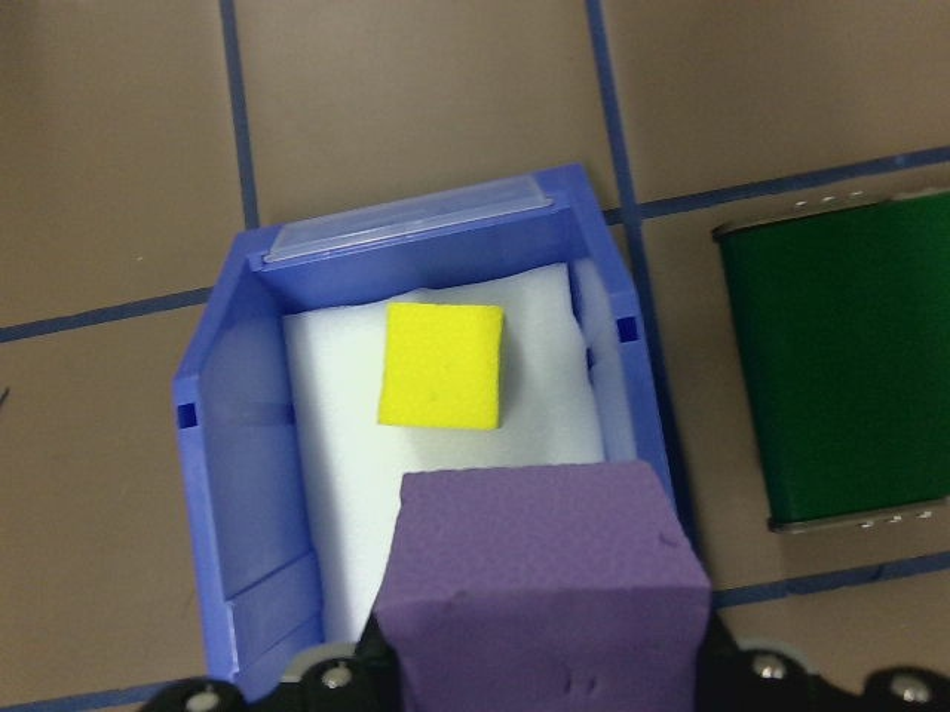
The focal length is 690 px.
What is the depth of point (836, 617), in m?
0.396
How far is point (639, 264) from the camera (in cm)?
42.5
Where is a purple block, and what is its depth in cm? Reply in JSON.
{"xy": [545, 589], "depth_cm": 13.6}
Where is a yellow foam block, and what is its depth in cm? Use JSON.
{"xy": [443, 347], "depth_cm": 33.5}
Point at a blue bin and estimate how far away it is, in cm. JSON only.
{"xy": [502, 229], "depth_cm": 37.0}
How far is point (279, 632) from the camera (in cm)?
33.3
